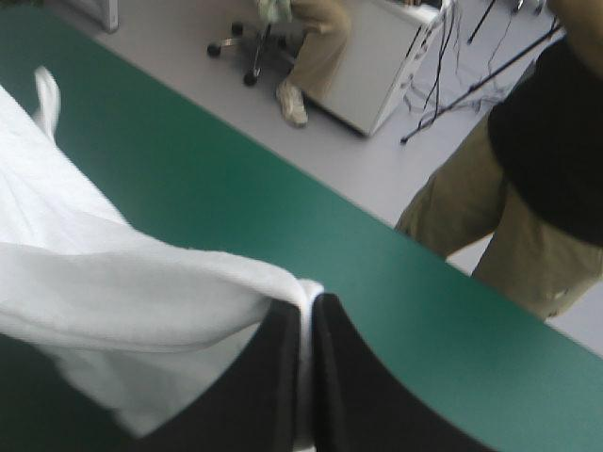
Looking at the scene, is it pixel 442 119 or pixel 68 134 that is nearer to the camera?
pixel 68 134

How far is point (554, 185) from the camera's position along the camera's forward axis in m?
0.759

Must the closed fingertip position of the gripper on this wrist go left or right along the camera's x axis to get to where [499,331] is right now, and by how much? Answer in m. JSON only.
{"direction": "right", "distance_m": 0.292}

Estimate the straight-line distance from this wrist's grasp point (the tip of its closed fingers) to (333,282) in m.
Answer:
0.554

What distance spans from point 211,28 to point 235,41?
0.180 metres

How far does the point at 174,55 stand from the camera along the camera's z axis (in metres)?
2.217

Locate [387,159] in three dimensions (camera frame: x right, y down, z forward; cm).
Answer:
(39.9, -20.3, 212.7)

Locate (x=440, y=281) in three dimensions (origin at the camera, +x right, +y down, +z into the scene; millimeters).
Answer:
(218, 120, 725)

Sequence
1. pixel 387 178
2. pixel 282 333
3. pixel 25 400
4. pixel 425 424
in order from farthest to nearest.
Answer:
pixel 387 178
pixel 25 400
pixel 282 333
pixel 425 424

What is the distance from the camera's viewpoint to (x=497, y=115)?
882mm

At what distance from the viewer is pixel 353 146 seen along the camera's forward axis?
6.992 ft

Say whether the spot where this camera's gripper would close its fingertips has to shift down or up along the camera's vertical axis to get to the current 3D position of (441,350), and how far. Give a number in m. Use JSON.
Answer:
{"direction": "down", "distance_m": 0.169}

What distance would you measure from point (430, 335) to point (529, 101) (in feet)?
1.415

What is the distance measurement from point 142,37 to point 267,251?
1.927m

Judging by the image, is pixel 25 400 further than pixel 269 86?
No

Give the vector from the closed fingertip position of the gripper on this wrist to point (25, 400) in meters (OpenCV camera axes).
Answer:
(-0.275, 0.164, 0.346)

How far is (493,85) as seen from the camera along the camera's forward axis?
9.310 ft

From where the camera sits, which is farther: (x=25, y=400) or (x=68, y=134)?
(x=68, y=134)

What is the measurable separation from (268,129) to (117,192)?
1418 mm

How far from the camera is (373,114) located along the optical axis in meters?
2.094

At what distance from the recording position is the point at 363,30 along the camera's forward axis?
191.5cm

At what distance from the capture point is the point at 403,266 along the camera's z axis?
2.375ft

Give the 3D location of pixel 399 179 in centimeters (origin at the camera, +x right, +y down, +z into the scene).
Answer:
(44.1, -10.9, 206.0)

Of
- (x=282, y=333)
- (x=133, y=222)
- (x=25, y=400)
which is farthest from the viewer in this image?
(x=133, y=222)

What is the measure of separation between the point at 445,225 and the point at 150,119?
25.89 inches

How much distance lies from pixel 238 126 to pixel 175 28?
0.752 metres

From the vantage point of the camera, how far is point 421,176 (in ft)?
6.919
